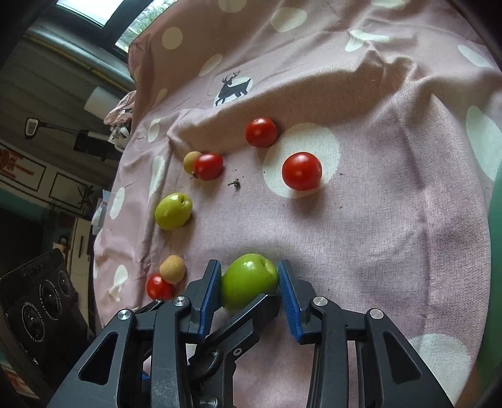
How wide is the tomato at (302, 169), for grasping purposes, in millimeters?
28 millimeters

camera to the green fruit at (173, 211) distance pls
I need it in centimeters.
17.9 centimeters

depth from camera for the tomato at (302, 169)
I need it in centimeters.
12.2 centimeters

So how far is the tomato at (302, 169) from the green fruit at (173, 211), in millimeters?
126 millimeters

